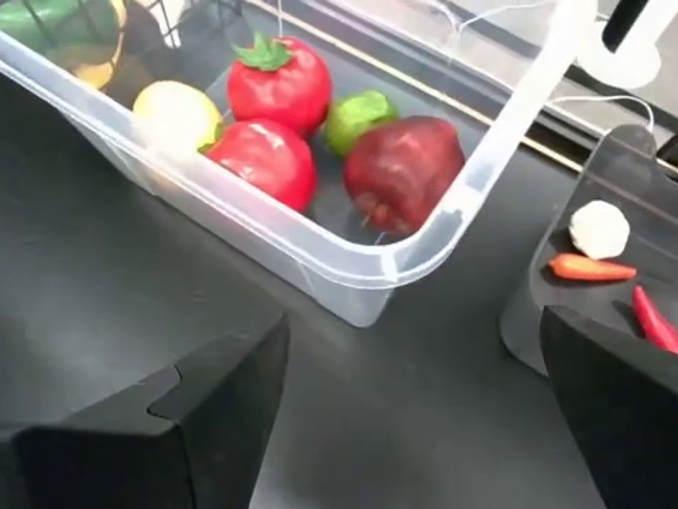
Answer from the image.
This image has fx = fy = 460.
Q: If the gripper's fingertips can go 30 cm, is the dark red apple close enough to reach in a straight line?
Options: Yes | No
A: Yes
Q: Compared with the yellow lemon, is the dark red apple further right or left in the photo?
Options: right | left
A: right
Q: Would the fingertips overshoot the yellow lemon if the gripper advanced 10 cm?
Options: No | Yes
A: No
